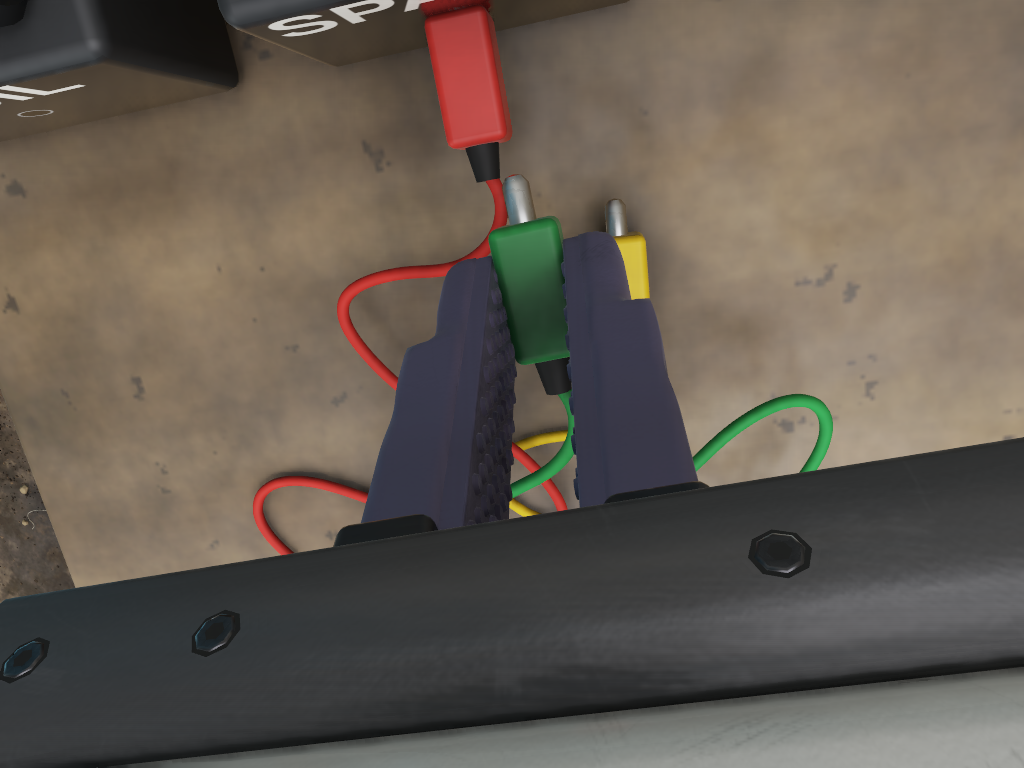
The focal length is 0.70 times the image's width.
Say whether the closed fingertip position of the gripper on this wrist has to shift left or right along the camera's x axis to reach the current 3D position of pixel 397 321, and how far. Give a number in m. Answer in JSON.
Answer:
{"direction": "left", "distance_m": 0.039}

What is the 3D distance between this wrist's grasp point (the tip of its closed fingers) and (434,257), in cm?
6.4

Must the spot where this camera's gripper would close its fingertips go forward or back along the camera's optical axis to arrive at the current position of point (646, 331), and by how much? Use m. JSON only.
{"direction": "back", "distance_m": 0.042}

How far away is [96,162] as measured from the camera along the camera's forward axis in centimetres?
21.1

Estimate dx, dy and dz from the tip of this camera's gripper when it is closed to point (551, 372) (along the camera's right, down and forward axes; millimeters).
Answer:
(3, 18, -1)

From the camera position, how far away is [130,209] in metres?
0.21

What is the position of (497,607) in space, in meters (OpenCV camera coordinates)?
(-0.001, 0.019, 0.061)

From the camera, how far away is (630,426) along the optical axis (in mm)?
93

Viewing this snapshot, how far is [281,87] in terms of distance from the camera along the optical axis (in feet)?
0.65

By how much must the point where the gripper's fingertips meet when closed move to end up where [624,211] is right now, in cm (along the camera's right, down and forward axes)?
(2.4, -2.5, 3.8)

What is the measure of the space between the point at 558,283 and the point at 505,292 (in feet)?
0.04

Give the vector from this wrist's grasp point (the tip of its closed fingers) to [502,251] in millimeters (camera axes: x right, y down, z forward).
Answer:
(-7, -6, -10)

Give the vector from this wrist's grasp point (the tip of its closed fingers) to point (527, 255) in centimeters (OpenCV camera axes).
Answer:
(-0.3, -0.5, -1.1)

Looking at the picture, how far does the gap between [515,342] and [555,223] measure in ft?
0.08

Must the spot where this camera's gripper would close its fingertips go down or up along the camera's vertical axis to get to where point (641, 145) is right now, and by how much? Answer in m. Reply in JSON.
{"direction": "up", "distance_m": 0.043}

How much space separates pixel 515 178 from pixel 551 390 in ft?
0.14

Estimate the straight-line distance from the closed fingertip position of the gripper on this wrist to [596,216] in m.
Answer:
0.06

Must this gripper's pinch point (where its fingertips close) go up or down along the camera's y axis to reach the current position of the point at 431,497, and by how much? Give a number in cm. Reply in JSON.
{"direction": "down", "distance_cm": 3.5}

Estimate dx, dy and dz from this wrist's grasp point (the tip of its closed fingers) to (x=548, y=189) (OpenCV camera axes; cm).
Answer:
(0.4, -3.3, 4.7)

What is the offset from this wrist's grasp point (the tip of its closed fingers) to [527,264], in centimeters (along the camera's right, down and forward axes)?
(-0.3, -0.3, -1.0)
